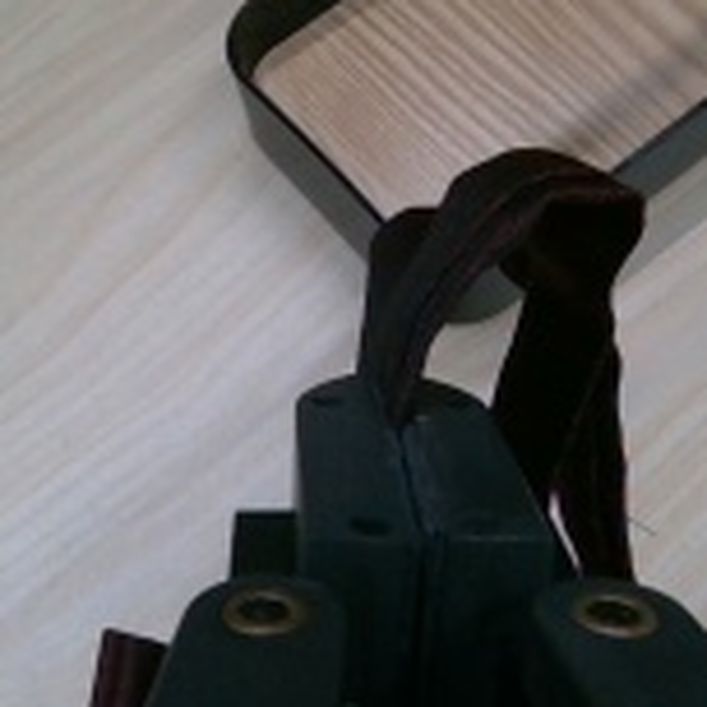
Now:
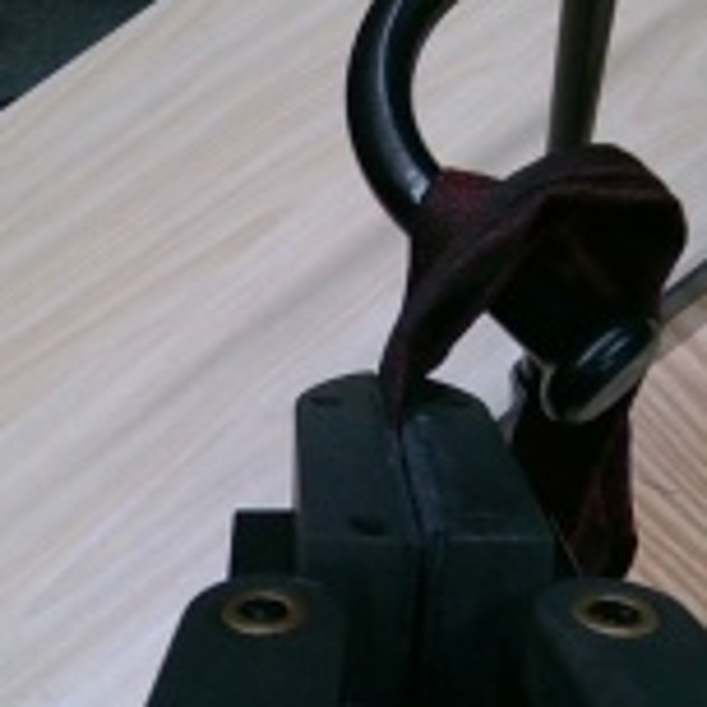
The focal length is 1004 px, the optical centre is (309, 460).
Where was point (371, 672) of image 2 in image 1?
on the gripper
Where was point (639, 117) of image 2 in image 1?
out of view
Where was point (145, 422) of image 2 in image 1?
out of view
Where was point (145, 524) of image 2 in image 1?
out of view
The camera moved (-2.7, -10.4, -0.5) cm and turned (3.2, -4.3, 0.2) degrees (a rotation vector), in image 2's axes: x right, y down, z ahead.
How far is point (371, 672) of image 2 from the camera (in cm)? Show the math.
In image 1: it moves with the camera, so can't triangulate
Depth ≈ 8.8 cm
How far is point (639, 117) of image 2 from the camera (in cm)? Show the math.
In image 1: out of view, so can't triangulate
Depth ≈ 32.9 cm
